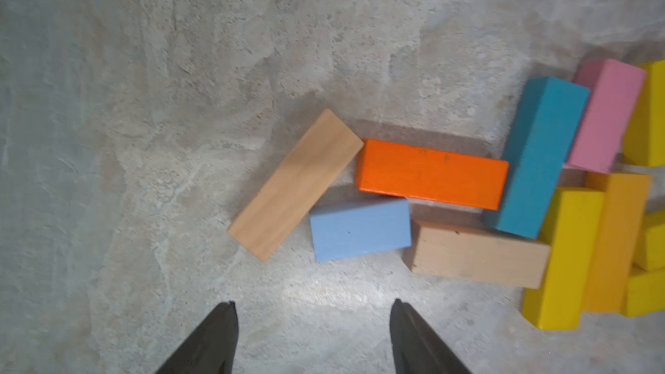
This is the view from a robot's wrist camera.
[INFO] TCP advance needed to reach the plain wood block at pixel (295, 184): 63 mm
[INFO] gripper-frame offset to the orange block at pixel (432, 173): right 69 mm, up 15 mm and forward 72 mm
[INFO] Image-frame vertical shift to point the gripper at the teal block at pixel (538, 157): up
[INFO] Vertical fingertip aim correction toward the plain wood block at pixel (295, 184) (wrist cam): up
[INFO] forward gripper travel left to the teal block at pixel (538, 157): 79 mm
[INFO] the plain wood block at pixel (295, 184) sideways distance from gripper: left 11 mm
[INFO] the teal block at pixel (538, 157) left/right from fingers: right 134 mm
